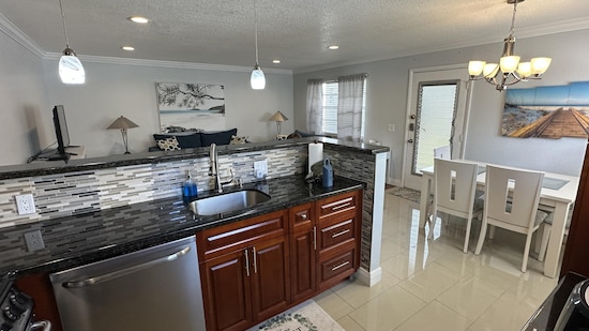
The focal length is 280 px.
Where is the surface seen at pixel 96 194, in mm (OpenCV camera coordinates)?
(-1154, 169, 1679)

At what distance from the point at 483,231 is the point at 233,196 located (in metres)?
2.41

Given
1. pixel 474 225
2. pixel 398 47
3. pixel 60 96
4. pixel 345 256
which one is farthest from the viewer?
pixel 60 96

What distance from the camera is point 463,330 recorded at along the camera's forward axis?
1.83 m

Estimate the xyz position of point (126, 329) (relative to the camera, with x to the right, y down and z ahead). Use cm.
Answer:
(-82, 81, 141)

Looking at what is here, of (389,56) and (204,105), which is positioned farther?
(204,105)

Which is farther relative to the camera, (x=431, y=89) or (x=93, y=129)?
(x=93, y=129)

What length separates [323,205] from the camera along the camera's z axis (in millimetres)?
1958

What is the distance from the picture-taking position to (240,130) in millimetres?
6592

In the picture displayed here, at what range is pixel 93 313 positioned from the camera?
4.29 ft

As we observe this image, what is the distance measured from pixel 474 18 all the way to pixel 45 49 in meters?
5.64

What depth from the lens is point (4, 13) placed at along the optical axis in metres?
2.49

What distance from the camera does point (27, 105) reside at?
133 inches

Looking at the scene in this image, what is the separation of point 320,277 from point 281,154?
1017 mm

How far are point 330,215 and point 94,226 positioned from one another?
1405 millimetres

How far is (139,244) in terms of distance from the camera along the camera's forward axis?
1350 mm

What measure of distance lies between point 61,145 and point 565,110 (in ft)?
18.2

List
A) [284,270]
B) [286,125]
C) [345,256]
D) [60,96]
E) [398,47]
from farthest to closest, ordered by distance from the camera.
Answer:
[286,125] > [60,96] > [398,47] > [345,256] > [284,270]

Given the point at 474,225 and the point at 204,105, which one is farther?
the point at 204,105

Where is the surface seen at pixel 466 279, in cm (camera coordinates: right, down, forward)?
(150, 99, 236)

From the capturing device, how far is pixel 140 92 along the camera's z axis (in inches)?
210

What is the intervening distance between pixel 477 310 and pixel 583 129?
2371 mm

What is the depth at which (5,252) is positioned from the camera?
126 centimetres
